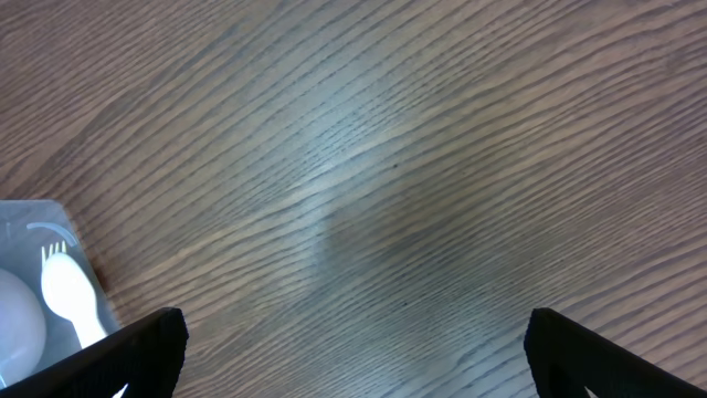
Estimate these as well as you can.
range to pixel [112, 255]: 10.6 in
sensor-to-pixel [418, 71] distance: 9.6 in
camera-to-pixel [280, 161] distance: 10.0 in
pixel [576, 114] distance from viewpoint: 9.4 in
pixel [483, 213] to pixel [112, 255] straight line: 10.8 in
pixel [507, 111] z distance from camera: 9.5 in
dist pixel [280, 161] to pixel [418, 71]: 4.5 in
